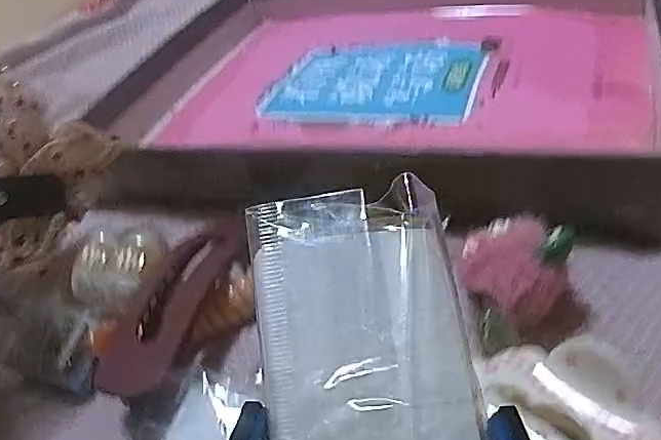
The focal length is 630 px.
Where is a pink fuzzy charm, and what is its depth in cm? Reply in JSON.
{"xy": [507, 266], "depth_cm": 19.7}
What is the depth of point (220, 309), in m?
0.238
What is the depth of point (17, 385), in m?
0.241
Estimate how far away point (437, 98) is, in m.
0.328
